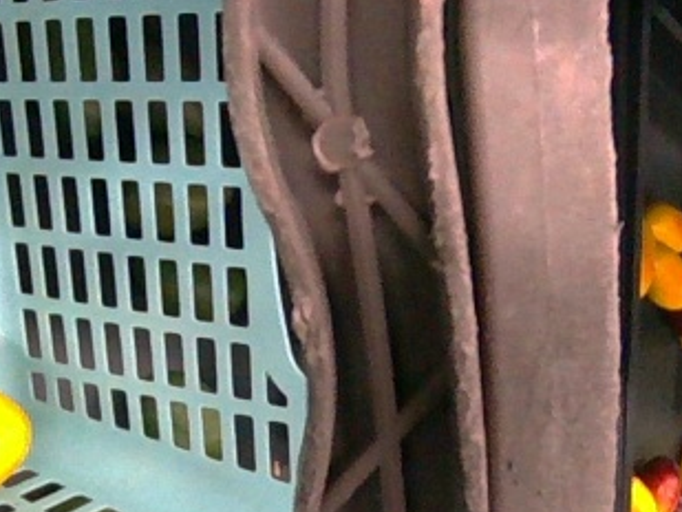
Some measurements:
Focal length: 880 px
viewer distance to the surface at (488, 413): 72 millimetres
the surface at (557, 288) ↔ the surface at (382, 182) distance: 17 millimetres
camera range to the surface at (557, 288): 74 millimetres
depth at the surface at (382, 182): 75 millimetres
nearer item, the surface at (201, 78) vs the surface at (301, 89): the surface at (301, 89)
